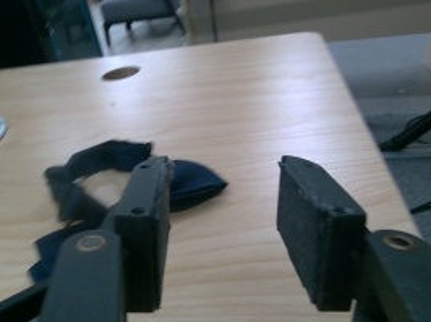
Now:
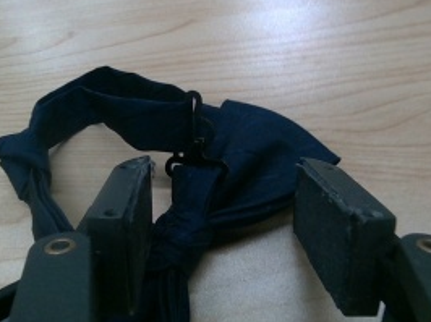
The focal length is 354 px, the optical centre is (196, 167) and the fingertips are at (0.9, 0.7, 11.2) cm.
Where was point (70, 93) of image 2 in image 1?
[91, 155]
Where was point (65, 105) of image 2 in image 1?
[88, 158]
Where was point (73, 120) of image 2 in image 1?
[93, 166]
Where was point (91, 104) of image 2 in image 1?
[103, 161]
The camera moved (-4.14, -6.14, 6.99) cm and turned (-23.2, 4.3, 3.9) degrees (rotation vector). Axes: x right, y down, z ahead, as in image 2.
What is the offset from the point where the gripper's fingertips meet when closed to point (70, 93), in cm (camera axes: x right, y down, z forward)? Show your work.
In image 1: (91, 155)
Lens distortion: small
Corrected for the turn = (91, 155) rotated by (23.2, -4.3, -3.9) degrees = (43, 8)
Shift in y = 8 - 93 = -85 px
Pixels from centre = 8 - 167 = -159 px
Depth = (focal length * move down - pixels from centre * move ahead) / shift = (354 * (-6.14) - (-159) * 6.99) / (-85) = (-2173.56 - (-1111.41)) / (-85) = -1062.15 / (-85) = 12.5 cm
Right of the camera = (x - centre x) * depth / focal length = (70 - 196) * 12.5 / 354 = -4.4 cm
Down from the camera = (y - centre y) * depth / focal length = (93 - 167) * 12.5 / 354 = -2.6 cm
Offset = (right, down, depth) - fingertips = (-4.4, -2.6, 12.5) - (0.9, 0.7, 11.2) = (-5.3, -3.3, 1.3) cm
Would closing now pinch that exact spot? no
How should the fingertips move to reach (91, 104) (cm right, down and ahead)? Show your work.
In image 1: (103, 161)
Lens distortion: small
Corrected for the turn = (103, 161) rotated by (23.2, -4.3, -3.9) degrees = (58, 15)
Shift in y = 15 - 104 = -89 px
Pixels from centre = 15 - 167 = -152 px
Depth = (focal length * move down - pixels from centre * move ahead) / shift = (354 * (-6.14) - (-152) * 6.99) / (-89) = (-2173.56 - (-1062.48)) / (-89) = -1111.08 / (-89) = 12.5 cm
Right of the camera = (x - centre x) * depth / focal length = (91 - 196) * 12.5 / 354 = -3.7 cm
Down from the camera = (y - centre y) * depth / focal length = (104 - 167) * 12.5 / 354 = -2.2 cm
Offset = (right, down, depth) - fingertips = (-3.7, -2.2, 12.5) - (0.9, 0.7, 11.2) = (-4.6, -2.9, 1.3) cm
Would closing now pinch that exact spot? no
